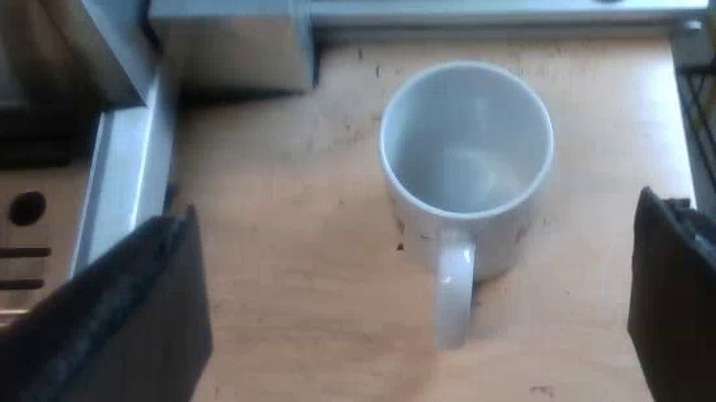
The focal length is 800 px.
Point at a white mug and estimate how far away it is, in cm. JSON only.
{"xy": [468, 154], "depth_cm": 44.8}
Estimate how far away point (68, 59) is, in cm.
39.9
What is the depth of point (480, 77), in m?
0.391
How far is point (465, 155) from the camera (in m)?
0.449
